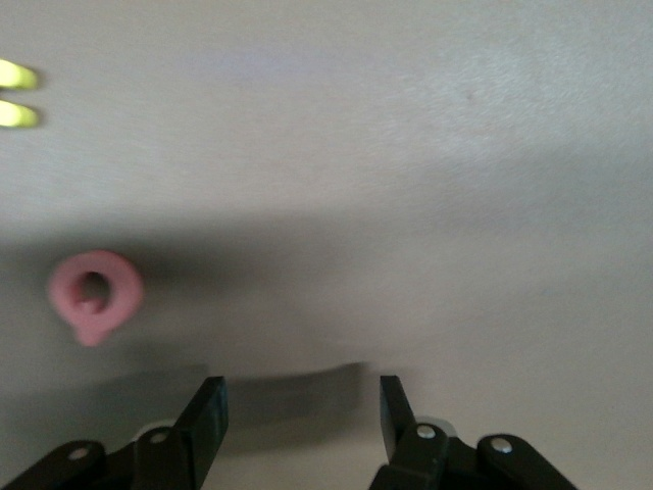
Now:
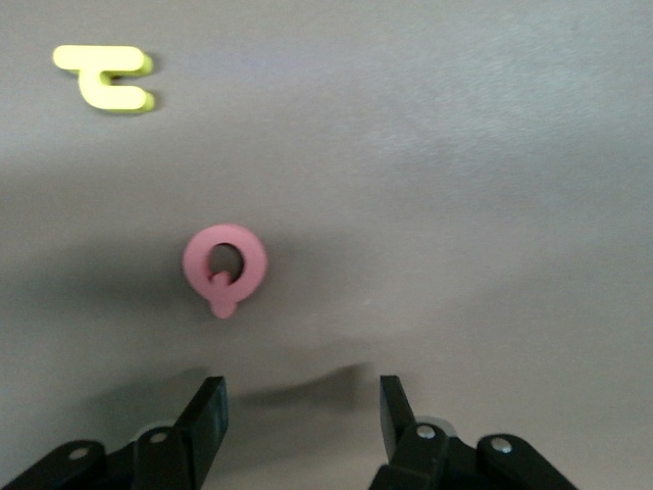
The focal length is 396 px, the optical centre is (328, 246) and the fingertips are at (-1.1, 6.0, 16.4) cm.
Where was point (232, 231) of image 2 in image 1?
[103, 260]
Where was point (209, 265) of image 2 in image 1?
[75, 292]
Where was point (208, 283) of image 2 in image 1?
[73, 310]
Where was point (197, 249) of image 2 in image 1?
[62, 276]
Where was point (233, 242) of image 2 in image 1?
[102, 271]
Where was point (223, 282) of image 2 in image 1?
[90, 310]
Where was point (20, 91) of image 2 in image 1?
out of view
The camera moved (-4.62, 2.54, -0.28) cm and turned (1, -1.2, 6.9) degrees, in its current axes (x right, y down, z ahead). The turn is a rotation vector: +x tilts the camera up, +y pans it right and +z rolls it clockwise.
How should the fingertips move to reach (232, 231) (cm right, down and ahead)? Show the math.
Same point in image 1: (103, 260)
Lens distortion: small
With the camera's turn undone = (103, 260) rotated by (-1, 1.2, -6.9) degrees = (117, 293)
Shift in x = 117 - 232 = -115 px
Pixels from centre = 117 - 328 = -211 px
Depth = (focal length · move right - pixels from centre · move ahead) / shift = (396 · (-4.62) - (-211) · (-0.28)) / (-115) = (-1829.52 - 59.08) / (-115) = -1888.6 / (-115) = 16.4 cm
Right of the camera = (x - centre x) · depth / focal length = (232 - 328) · 16.4 / 396 = -4.0 cm
Down from the camera = (y - centre y) · depth / focal length = (231 - 246) · 16.4 / 396 = -0.6 cm
Offset = (right, down, depth) - fingertips = (-4.0, -0.6, 16.4) - (-1.1, 6.0, 16.4) = (-2.9, -6.6, 0.0) cm
Between the fingers? no
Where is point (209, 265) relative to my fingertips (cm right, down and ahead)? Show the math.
Same point in image 1: (75, 292)
Lens distortion: small
With the camera's turn undone = (75, 292) rotated by (-1, 1.2, -6.9) degrees = (93, 328)
Shift in x = 93 - 209 = -116 px
Pixels from centre = 93 - 328 = -235 px
Depth = (focal length · move right - pixels from centre · move ahead) / shift = (396 · (-4.62) - (-235) · (-0.28)) / (-116) = (-1829.52 - 65.8) / (-116) = -1895.32 / (-116) = 16.3 cm
Right of the camera = (x - centre x) · depth / focal length = (209 - 328) · 16.3 / 396 = -4.9 cm
Down from the camera = (y - centre y) · depth / focal length = (265 - 246) · 16.3 / 396 = 0.8 cm
Offset = (right, down, depth) - fingertips = (-4.9, 0.8, 16.3) - (-1.1, 6.0, 16.4) = (-3.8, -5.2, -0.1) cm
Between the fingers? no
